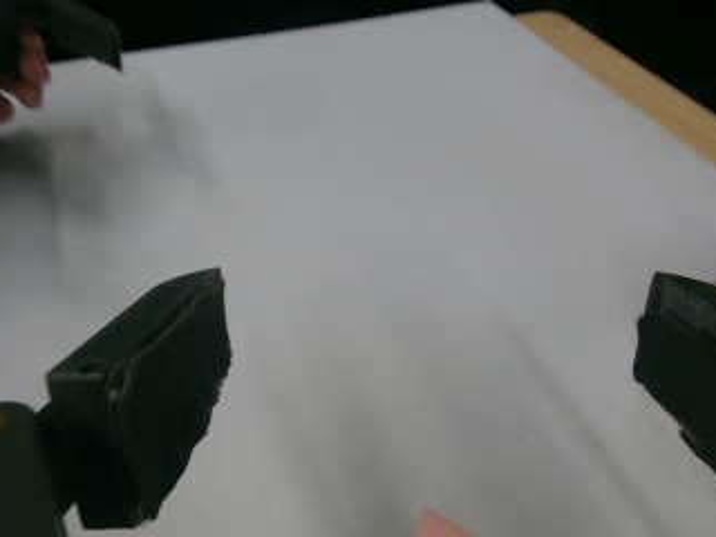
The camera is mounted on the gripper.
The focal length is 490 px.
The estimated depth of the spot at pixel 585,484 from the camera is 7.9 inches.
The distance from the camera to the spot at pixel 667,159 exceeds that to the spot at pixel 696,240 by 2.0 inches.
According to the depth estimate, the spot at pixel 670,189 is 12.9 inches from the camera.
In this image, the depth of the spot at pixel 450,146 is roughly 13.8 inches.
